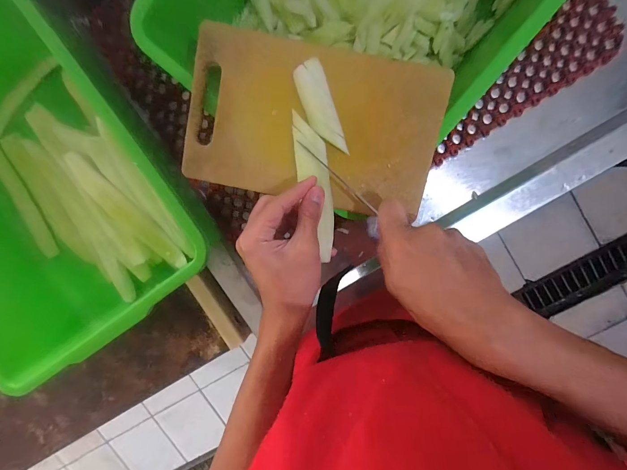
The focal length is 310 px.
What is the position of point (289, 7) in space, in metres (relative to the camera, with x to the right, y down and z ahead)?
(-0.028, -0.262, 0.358)

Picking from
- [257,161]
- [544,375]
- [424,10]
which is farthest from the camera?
[424,10]

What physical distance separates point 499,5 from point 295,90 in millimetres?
290

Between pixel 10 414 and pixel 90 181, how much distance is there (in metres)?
0.463

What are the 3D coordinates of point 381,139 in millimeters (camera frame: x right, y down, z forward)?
(66, -93, 302)

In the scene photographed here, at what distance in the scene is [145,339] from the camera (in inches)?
19.26

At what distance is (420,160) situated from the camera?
0.301 meters

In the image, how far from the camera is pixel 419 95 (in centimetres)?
29.4

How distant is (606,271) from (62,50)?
70.34 inches

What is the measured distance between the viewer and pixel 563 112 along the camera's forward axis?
1.347 ft

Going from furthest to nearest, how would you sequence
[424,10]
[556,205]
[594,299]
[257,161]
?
1. [594,299]
2. [556,205]
3. [424,10]
4. [257,161]

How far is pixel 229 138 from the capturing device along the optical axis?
311mm

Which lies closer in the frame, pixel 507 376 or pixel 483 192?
pixel 507 376

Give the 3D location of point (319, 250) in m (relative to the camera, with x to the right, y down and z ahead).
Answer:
(0.005, 0.015, 0.287)

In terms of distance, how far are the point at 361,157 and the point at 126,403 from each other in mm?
545

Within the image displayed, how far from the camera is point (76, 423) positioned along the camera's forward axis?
1.701 ft

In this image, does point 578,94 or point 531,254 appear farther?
point 531,254

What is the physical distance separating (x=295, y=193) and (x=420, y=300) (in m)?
0.142

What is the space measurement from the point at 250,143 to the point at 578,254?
60.11 inches

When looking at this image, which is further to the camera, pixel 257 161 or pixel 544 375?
pixel 257 161

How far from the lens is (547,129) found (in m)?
0.416

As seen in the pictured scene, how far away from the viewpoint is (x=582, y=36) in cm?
39.2

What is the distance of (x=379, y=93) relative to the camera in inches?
11.70
